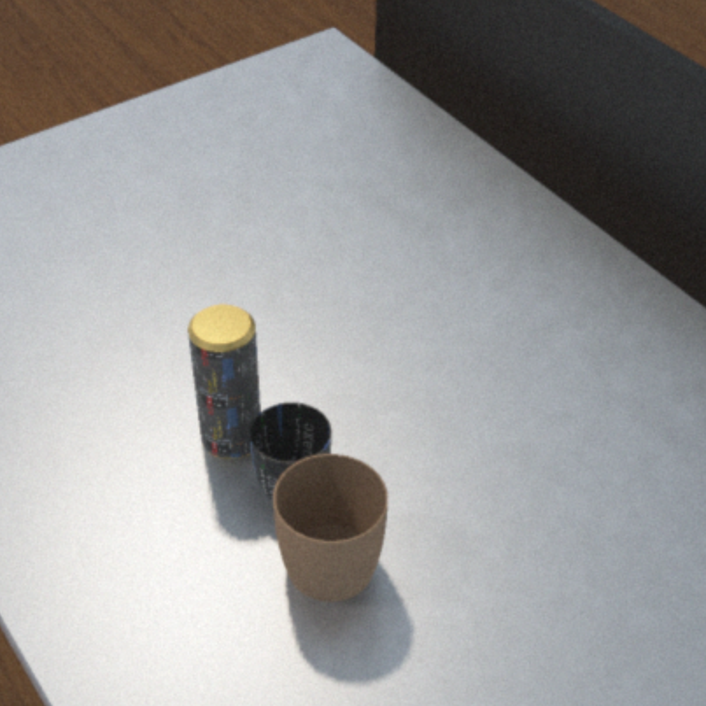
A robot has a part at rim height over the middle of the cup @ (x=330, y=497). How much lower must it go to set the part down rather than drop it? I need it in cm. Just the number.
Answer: 7.8
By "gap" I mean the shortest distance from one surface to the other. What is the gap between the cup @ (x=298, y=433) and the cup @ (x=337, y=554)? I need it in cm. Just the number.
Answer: 1.8
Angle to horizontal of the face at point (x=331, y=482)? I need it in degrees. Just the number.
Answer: 88
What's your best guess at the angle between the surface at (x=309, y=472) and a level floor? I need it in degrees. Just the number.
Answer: 89
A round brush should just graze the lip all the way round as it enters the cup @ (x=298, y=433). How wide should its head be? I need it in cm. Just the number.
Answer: 6.3
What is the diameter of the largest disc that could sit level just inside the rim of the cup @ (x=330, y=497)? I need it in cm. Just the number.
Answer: 8.1
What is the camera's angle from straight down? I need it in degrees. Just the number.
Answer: 46
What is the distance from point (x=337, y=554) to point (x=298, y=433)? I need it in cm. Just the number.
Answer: 16.8
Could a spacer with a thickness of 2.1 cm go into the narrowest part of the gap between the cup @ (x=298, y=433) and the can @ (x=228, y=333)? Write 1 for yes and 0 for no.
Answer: 0
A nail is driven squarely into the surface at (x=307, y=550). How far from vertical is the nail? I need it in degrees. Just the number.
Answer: 89
